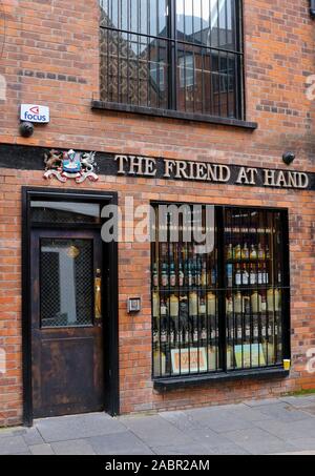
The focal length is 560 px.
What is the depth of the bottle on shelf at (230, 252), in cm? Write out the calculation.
Opposite edges: (229, 243), (229, 259)
Physical size ≈ 22.1 cm
Size in the image = 259 − 243 = 16 px
Distance = focal length × physical size ÷ size in the image = 560 × 22.1 ÷ 16 = 773.5 cm
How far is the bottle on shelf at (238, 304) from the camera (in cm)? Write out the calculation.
Opposite edges: (238, 292), (238, 313)
Physical size ≈ 28.6 cm
Size in the image = 313 − 292 = 21 px
Distance = focal length × physical size ÷ size in the image = 560 × 28.6 ÷ 21 = 762.7 cm
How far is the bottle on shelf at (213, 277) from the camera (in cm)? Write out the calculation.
Opposite edges: (213, 267), (213, 284)
Physical size ≈ 22.8 cm
Size in the image = 284 − 267 = 17 px
Distance = focal length × physical size ÷ size in the image = 560 × 22.8 ÷ 17 = 751.1 cm
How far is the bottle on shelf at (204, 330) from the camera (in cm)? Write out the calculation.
Opposite edges: (203, 316), (203, 342)
Physical size ≈ 35.0 cm
Size in the image = 342 − 316 = 26 px
Distance = focal length × physical size ÷ size in the image = 560 × 35.0 ÷ 26 = 753.8 cm
